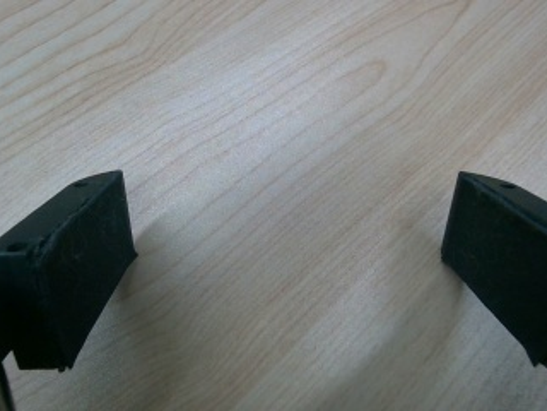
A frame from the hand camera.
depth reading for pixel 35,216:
6.2 centimetres
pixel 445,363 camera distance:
9.3 centimetres
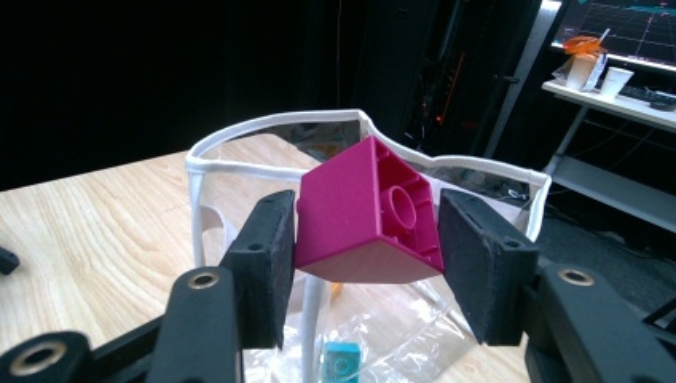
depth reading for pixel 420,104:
202.0 centimetres
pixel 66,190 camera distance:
48.5 centimetres
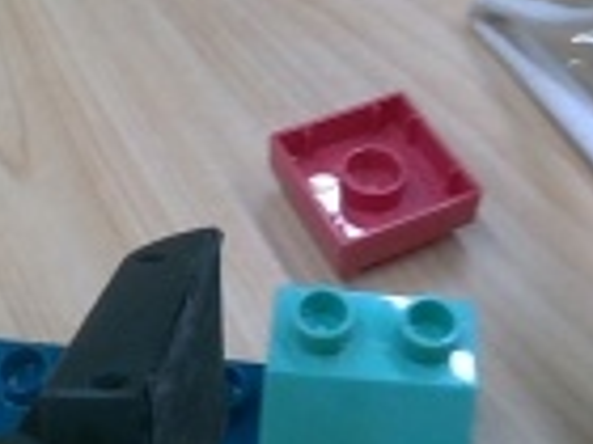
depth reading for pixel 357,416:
13.6 centimetres
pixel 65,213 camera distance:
19.1 centimetres
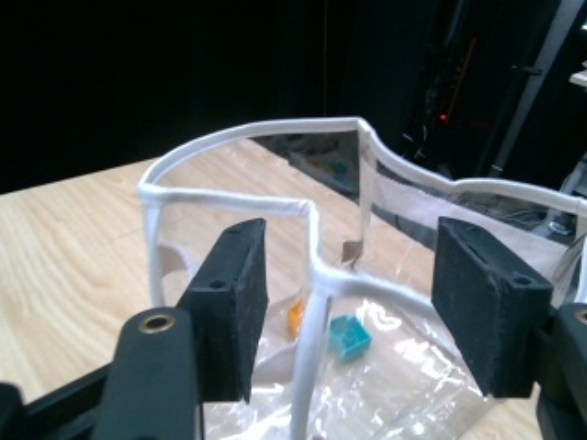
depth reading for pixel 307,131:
30.8 centimetres
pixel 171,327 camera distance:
6.4 centimetres
